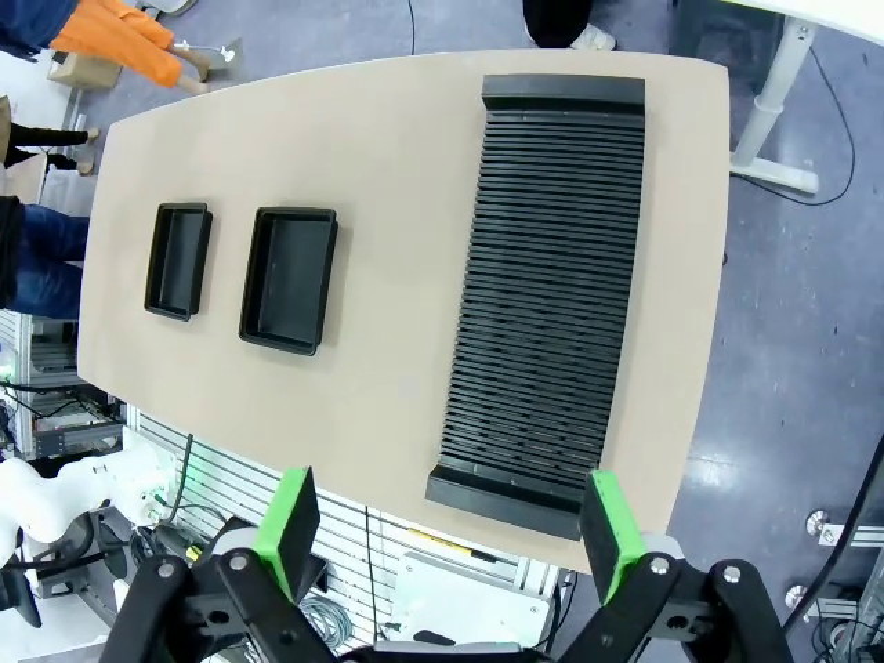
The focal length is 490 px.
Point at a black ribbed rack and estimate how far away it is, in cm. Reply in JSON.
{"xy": [547, 282], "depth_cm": 50.5}
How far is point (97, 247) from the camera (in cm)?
89.2
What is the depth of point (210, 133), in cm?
73.5
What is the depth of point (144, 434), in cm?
102.5
